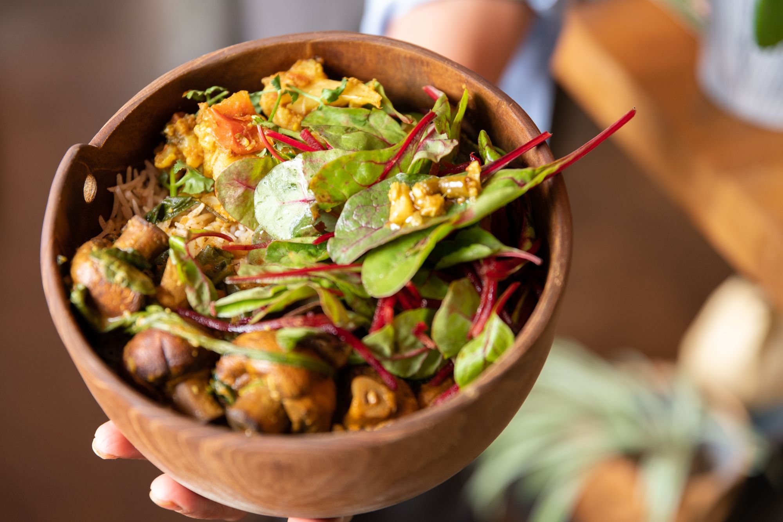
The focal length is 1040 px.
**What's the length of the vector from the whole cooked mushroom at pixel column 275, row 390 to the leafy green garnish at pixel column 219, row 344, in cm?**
2.6 cm

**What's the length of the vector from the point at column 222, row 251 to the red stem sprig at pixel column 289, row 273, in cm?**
4.3 cm

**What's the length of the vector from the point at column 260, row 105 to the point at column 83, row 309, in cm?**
11.4 cm

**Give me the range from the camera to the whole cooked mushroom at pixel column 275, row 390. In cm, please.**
33.4 cm

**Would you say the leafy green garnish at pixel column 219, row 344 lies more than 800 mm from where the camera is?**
no

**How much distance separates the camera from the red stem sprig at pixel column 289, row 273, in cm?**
35.0 cm

